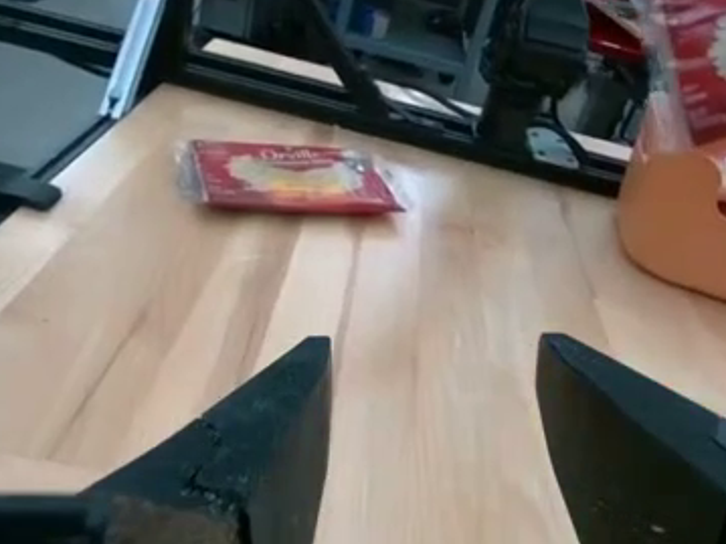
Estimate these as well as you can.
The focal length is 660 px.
Prompt: hmm, the red popcorn bag seen at column 314, row 180... left of my hand or right?
Response: Left, judging by the image.

Prompt: In the direction the gripper is pointing, how far off is the red popcorn bag seen at column 314, row 180?
Response: 0.411 meters.

